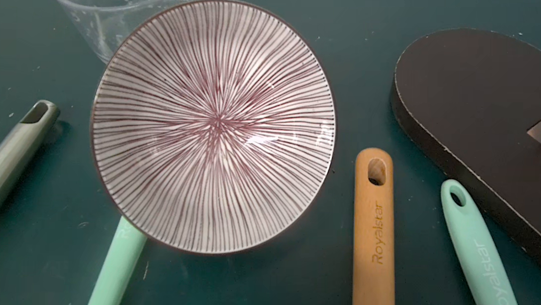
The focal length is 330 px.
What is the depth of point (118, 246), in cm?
17.6
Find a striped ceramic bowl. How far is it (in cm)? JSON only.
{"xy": [214, 126], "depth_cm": 17.7}
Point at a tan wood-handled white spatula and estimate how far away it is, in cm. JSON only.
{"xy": [375, 260], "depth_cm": 16.3}
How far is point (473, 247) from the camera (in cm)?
17.1
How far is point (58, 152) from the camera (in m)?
0.228
